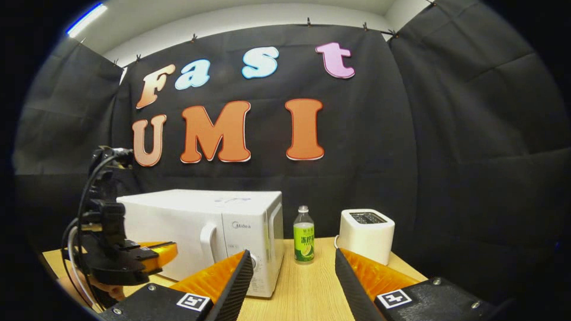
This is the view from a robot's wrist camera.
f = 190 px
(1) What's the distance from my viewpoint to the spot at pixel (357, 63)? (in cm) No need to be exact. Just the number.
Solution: 79
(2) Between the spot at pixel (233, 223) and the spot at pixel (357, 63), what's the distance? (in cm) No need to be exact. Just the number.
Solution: 96
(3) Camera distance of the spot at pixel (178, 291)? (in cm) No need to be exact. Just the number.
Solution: 7
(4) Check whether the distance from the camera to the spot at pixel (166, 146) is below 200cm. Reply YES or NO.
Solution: YES
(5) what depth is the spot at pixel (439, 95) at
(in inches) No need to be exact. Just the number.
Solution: 23
